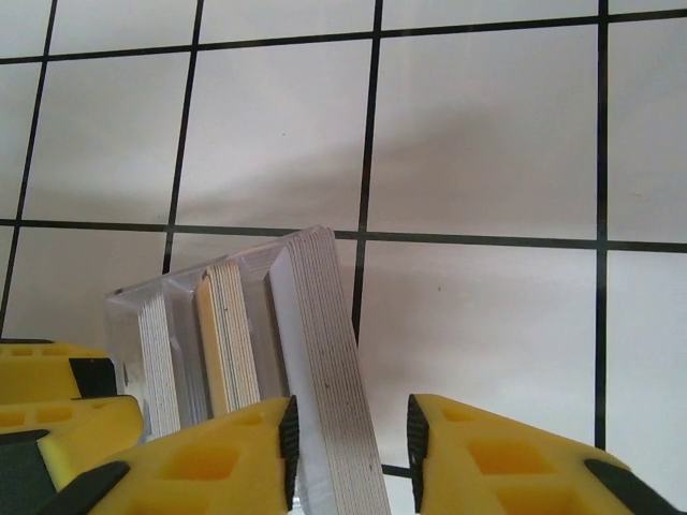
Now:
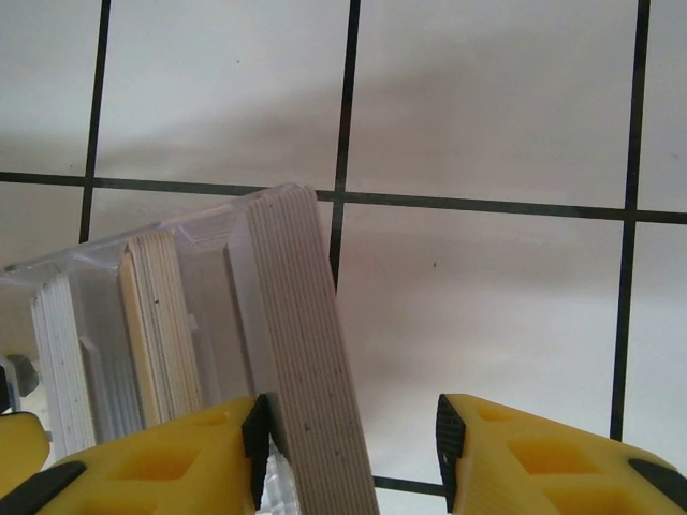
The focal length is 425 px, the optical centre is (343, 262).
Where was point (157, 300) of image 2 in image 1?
[227, 313]
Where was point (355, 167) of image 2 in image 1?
[374, 212]
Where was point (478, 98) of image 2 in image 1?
[471, 154]
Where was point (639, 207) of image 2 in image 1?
[609, 238]
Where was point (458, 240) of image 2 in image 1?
[458, 268]
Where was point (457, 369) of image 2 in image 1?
[461, 374]
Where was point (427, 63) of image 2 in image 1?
[429, 129]
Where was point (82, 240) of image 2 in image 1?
[164, 273]
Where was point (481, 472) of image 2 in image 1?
on the gripper
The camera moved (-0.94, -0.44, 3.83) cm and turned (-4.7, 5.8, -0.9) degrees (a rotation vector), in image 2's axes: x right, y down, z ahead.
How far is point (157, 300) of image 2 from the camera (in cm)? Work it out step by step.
Same point in image 1: (227, 313)
Lens distortion: small
With the camera's turn undone = (227, 313) rotated by (4.7, -5.8, 0.9) degrees = (180, 277)
Disparity in x = 180 - 157 = 23 px
Pixels from centre = 180 - 343 = -163 px
Depth = (focal length · move right - pixels from centre · move ahead) / disparity = (425 · (-0.94) - (-163) · 3.83) / 23 = (-399.5 - (-624.29)) / 23 = 224.79 / 23 = 9.8 cm
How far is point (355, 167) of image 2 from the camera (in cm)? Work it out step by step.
Same point in image 1: (374, 212)
Lens distortion: small
With the camera's turn undone = (374, 212) rotated by (4.7, -5.8, 0.9) degrees = (332, 177)
Disparity in x = 332 - 355 = -23 px
Pixels from centre = 332 - 343 = -11 px
Depth = (focal length · move right - pixels from centre · move ahead) / disparity = (425 · (-0.94) - (-11) · 3.83) / (-23) = (-399.5 - (-42.13)) / (-23) = -357.37 / (-23) = 15.5 cm
